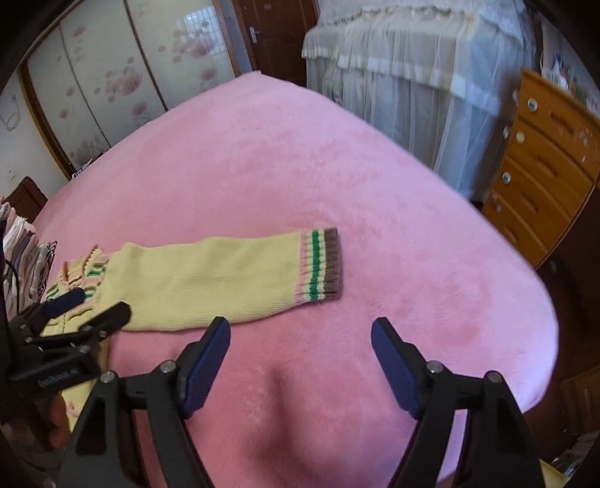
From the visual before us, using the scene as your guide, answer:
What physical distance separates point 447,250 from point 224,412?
0.777 feet

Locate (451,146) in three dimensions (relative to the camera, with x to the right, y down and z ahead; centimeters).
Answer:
(53.7, -40.2, 61.6)

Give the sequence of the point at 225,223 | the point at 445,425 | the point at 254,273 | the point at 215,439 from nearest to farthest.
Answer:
1. the point at 445,425
2. the point at 215,439
3. the point at 254,273
4. the point at 225,223

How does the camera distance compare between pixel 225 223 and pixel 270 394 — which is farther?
pixel 225 223

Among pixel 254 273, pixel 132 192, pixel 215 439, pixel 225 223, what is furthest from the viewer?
pixel 132 192

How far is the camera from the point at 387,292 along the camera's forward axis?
173mm

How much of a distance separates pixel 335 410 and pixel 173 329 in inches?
6.43

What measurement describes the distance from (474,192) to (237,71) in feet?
6.707

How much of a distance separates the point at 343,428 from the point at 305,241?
15.9 cm

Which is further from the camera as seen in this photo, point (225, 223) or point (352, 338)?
point (225, 223)

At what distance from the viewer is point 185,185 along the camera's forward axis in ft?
1.110

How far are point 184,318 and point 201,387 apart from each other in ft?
0.471

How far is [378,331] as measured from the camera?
4.14 inches

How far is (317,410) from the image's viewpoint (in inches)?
5.28

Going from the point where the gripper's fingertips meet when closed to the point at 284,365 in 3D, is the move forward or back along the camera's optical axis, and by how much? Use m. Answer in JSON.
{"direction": "forward", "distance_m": 0.028}

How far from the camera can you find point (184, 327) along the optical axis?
0.631 ft

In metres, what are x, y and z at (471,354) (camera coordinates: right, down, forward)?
(0.129, 0.072, 0.128)

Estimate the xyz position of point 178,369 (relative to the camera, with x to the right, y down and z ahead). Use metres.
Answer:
(-0.047, 0.042, 0.071)

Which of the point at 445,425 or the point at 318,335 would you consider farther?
the point at 318,335

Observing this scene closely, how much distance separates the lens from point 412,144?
851 millimetres

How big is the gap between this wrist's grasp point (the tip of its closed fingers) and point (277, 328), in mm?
53

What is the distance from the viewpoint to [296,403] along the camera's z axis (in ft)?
0.459

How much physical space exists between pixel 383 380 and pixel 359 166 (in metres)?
0.245

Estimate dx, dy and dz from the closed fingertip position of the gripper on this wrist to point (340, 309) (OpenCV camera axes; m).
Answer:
(0.030, 0.002, 0.044)

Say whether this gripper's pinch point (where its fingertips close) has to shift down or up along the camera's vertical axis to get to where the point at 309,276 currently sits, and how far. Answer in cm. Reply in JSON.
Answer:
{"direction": "up", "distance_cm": 2.3}

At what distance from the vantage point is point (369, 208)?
9.00 inches

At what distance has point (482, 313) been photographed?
5.57 inches
